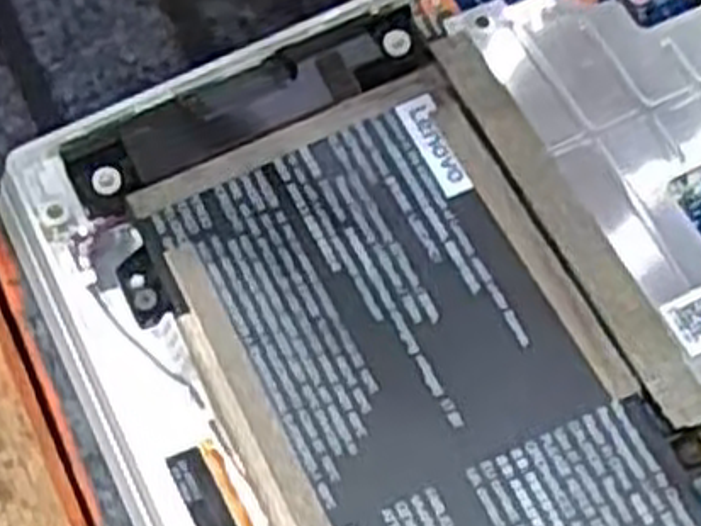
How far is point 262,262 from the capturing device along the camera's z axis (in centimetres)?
22.1

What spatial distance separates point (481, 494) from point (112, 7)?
5.33 inches

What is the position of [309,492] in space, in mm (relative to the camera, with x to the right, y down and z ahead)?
(-7, 38, 205)

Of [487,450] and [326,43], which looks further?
[326,43]

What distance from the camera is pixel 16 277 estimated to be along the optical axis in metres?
0.243

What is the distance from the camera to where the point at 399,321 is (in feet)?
0.717

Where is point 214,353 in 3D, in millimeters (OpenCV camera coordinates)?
(-24, 16, 215)

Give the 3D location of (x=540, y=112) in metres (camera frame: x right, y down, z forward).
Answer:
(0.035, -0.028, 0.237)

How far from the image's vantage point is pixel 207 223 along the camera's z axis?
0.741 ft

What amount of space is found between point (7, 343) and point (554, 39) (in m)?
0.120

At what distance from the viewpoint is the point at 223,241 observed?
22.3cm

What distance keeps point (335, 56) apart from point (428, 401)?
7.1cm

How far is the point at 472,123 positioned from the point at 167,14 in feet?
0.248

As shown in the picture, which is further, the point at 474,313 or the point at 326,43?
the point at 326,43

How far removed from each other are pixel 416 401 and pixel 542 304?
0.028 metres

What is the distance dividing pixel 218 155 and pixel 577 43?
0.072 m

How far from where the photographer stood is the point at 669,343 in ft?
0.721

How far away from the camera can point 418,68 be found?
0.242 meters

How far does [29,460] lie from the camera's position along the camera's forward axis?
0.228 m

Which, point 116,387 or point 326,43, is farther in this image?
point 326,43

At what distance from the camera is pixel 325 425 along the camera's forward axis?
20.9 cm
